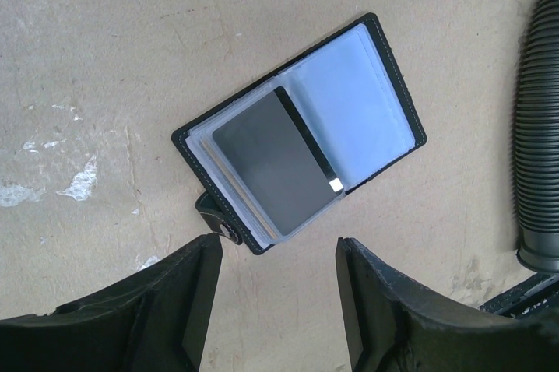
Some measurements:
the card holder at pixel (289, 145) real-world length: 16.9 cm
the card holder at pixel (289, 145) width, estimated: 9.9 cm
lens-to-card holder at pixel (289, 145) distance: 22.0 cm
